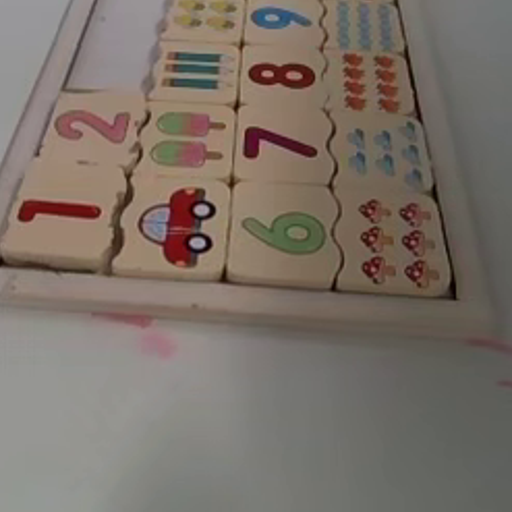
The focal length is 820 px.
Input: Looking at this image, is the small tile narrow enough for a gripper whose fingers open to 2 in?
Output: Yep.
Input: In the camera's frame, what displacement brings the puzzle board located at (229, 154) to where the small tile located at (175, 220) is? Give left/right, up/down and forward/back.
Output: Left by 0.6 in; down by 0.8 in; back by 0.9 in.
